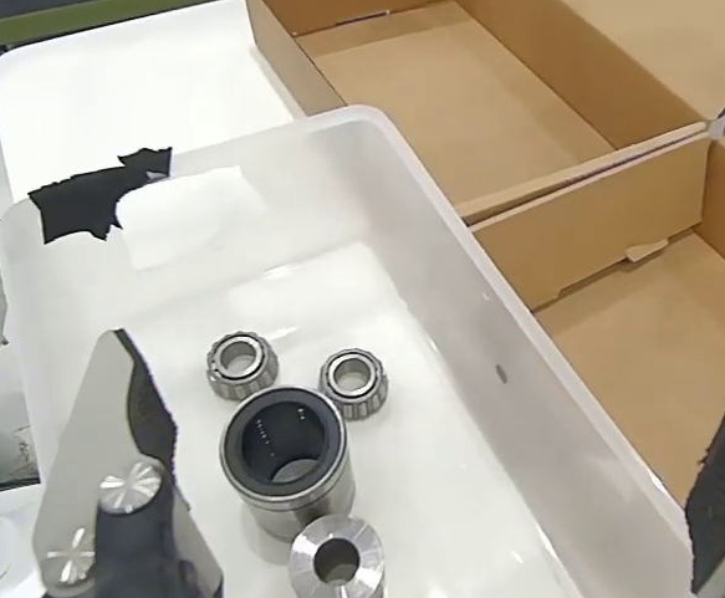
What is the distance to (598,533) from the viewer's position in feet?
0.813

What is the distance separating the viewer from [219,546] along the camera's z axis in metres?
0.298

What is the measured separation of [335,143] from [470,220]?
0.088 meters

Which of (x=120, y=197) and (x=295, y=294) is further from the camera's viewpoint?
(x=295, y=294)

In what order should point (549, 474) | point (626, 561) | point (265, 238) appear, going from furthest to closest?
point (265, 238) > point (549, 474) > point (626, 561)

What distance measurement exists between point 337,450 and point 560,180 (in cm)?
19.6

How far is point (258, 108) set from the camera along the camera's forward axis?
1.609 feet

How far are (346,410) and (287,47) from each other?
0.271 meters

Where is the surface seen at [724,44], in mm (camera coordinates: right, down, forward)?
(258, -186, 392)

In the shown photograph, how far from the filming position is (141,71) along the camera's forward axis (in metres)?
0.521

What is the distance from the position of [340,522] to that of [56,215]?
19.9cm

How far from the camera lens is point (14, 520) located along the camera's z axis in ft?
1.766

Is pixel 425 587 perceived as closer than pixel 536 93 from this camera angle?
Yes

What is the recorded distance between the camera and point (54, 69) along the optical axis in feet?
1.727

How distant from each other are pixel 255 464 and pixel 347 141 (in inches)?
7.11

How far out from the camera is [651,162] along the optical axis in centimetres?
34.1

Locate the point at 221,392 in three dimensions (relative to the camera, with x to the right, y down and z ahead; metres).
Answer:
(-0.077, 0.050, 0.337)

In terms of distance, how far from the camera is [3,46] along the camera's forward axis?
1.423 m

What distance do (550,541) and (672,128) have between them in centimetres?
28.9

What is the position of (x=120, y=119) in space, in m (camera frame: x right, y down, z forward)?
(-0.187, -0.138, 0.487)

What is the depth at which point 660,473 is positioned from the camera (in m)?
0.297

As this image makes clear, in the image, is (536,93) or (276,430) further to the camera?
(536,93)

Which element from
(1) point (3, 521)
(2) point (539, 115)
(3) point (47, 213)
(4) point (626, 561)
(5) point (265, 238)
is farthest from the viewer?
(1) point (3, 521)
